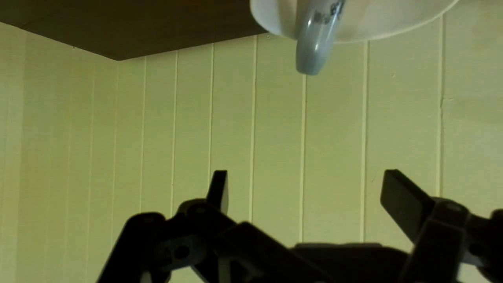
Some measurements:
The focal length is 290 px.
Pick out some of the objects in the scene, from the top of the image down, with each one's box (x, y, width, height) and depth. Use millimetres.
dark brown wooden board: [0, 0, 264, 60]; 425 mm
gray handled utensil: [296, 0, 50, 75]; 154 mm

